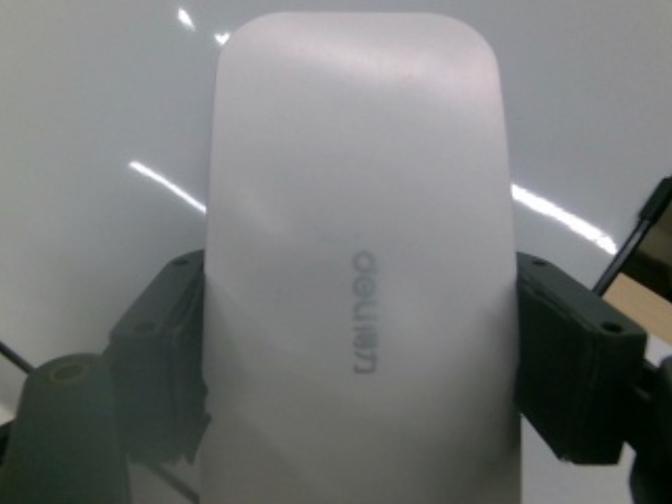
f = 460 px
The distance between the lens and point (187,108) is 13 centimetres.
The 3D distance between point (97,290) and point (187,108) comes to 6 centimetres.
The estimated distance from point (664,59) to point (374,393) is 12 centimetres.
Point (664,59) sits 13 centimetres from the camera.
